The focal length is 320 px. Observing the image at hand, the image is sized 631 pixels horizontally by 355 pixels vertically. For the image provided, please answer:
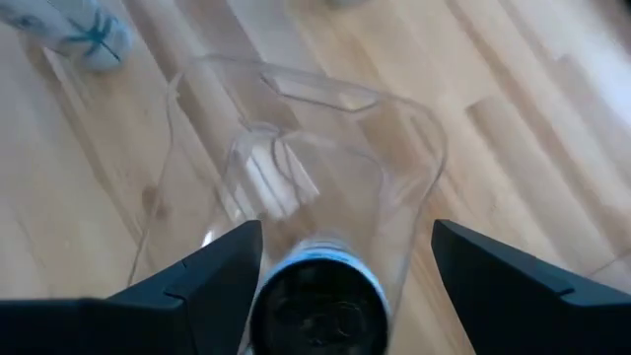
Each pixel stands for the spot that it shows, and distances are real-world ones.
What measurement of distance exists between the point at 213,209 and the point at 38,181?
0.17m

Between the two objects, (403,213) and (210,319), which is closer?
(210,319)

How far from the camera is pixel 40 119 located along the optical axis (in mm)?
298

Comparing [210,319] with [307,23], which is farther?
[307,23]

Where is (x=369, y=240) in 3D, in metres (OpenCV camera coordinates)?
(0.042, 0.055, 0.284)

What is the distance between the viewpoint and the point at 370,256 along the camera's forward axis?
0.927 feet

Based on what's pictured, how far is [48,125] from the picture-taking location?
297 millimetres

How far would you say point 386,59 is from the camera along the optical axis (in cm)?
30.1

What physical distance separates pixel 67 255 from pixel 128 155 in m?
0.10

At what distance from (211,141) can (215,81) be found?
5.8 centimetres

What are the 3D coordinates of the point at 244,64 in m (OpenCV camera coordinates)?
(-0.074, -0.107, 0.302)

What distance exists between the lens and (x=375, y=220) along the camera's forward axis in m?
0.29

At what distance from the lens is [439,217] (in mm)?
286

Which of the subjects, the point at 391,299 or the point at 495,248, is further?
the point at 391,299

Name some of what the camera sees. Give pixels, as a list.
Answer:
- clear bin [296, 128]

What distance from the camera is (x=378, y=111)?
0.30 m

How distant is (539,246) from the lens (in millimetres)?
282

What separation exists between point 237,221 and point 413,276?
164 millimetres
